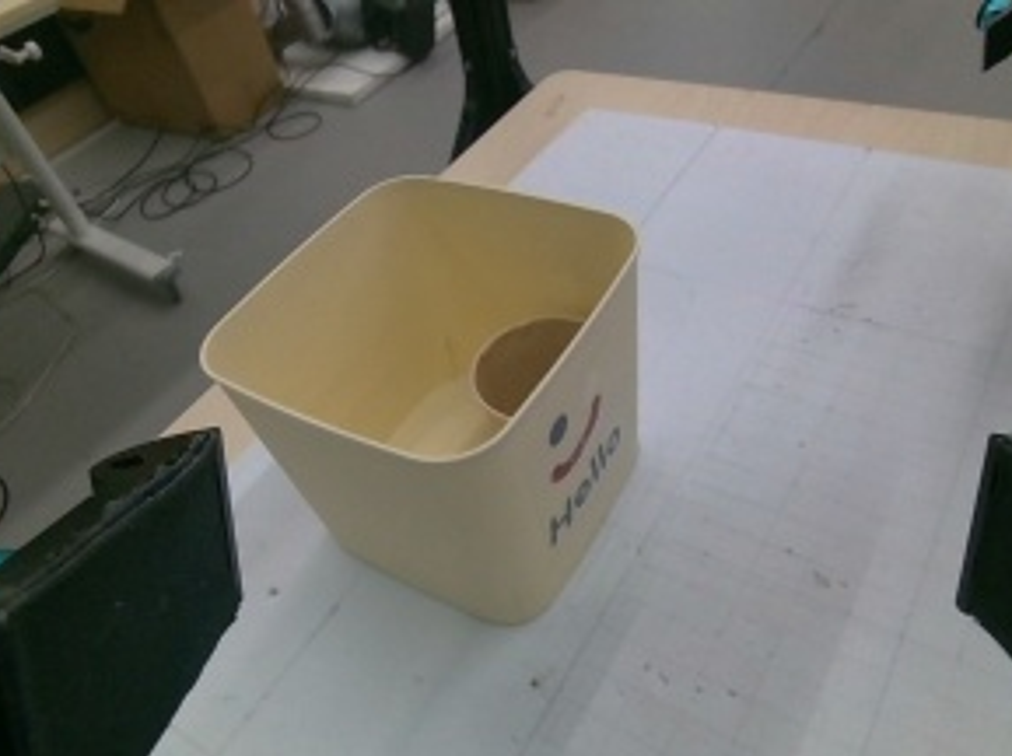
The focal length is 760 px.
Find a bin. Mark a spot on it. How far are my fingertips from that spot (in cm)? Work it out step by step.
Where the fingertips would meet: at (586, 470), depth ≈ 11.4 cm
Bin: at (463, 488), depth ≈ 27.8 cm
Ahead = object depth − fingertip depth = 27.8 − 11.4 = 16.4 cm
Right of the fingertips ≈ -3.1 cm
Down from the fingertips ≈ 1.7 cm
Distance = √(ahead² + right² + down²) = √(16.4² + (-3.1)² + 1.7²) = 16.8 cm
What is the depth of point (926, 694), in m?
0.32
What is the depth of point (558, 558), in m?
0.36
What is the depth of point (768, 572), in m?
0.37
